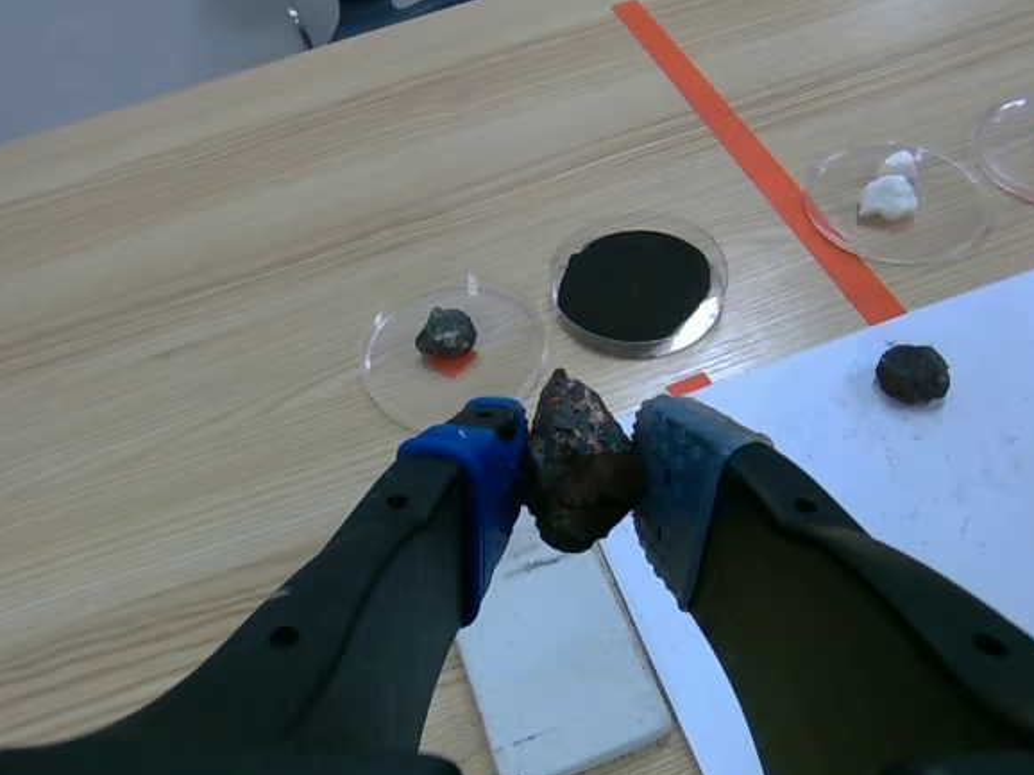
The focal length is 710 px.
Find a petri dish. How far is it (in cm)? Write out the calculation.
Pixel: (949, 224)
Edge pixels: (805, 202), (988, 202)
Size in the image = 988 - 805 = 183 px
True size ~ 9.1 cm
Depth = focal length * true size / size in the image = 710 * 9.1 / 183 = 35.3 cm
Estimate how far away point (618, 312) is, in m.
0.348
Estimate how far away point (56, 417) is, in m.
0.361
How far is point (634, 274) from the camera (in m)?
0.360
